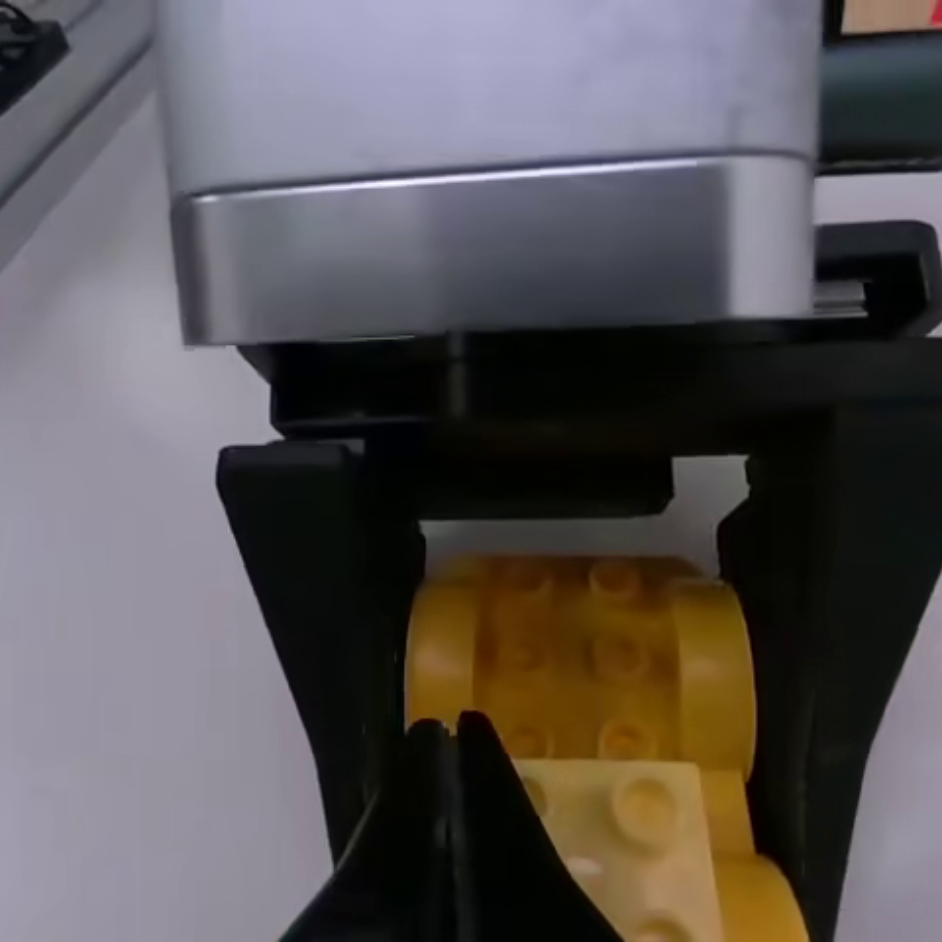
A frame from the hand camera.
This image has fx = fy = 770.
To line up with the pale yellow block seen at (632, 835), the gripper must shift right.
